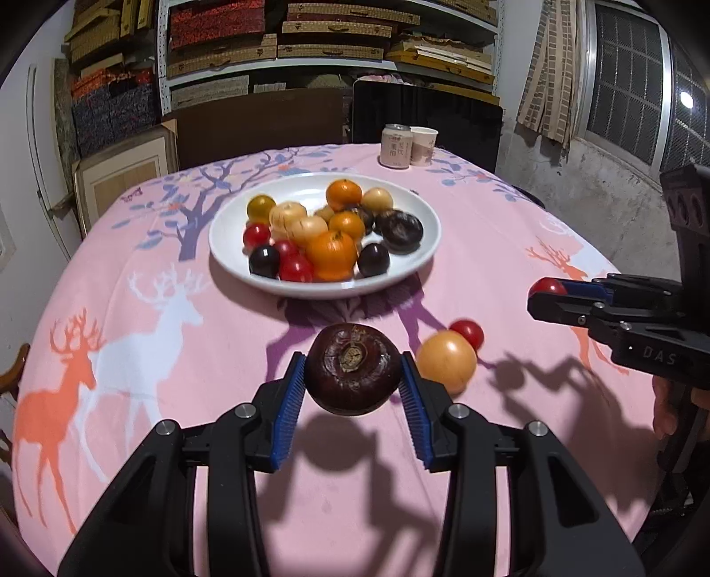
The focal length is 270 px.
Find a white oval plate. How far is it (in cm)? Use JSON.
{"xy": [306, 189], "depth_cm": 37.7}
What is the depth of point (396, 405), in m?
0.17
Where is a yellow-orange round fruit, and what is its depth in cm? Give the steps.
Pixel: (341, 193)
Edges: (326, 199), (360, 187)
Size in the image = √((360 − 326)² + (199 − 187)²) = 36 px
Actual size ≈ 4.6 cm
Depth = focal length × actual size / size in the image = 270 × 4.6 / 36 = 34.5 cm
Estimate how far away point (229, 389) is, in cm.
17.4
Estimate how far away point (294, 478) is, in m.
0.13
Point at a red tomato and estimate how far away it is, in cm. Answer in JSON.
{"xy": [469, 329], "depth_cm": 19.7}
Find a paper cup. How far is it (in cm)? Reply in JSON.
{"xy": [425, 137], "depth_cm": 50.3}
